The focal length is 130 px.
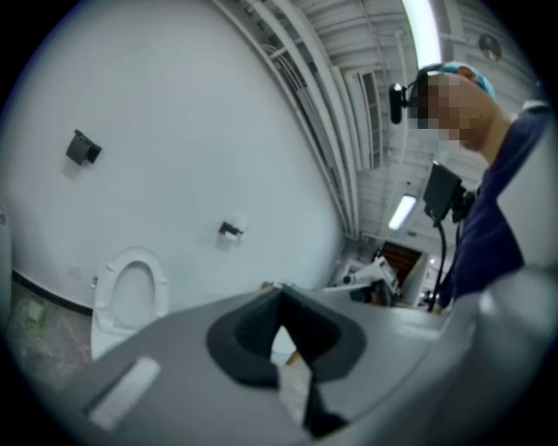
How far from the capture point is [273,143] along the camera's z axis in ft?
3.75

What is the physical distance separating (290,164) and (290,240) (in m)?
0.99

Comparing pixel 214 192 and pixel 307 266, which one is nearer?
pixel 214 192

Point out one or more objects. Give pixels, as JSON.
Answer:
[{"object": "raised seat", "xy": [104, 300]}]

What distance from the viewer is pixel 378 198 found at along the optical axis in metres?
2.27

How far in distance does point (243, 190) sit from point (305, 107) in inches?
47.57

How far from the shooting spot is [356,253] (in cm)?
458.6

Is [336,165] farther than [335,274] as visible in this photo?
No

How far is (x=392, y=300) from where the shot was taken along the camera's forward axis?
161mm

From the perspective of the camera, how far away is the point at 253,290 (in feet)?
4.80

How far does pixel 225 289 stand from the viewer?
3.757 ft

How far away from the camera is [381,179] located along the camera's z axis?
74.38 inches

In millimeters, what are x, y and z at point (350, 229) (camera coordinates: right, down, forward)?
(2031, 169, 3555)

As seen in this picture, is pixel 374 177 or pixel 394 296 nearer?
pixel 394 296

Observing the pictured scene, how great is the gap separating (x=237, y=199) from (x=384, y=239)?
4.16m

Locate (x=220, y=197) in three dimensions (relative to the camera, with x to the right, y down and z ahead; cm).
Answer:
(-44.6, -19.7, 91.8)

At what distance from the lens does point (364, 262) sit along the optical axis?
4429 mm

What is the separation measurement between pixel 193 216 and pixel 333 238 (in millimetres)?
3155
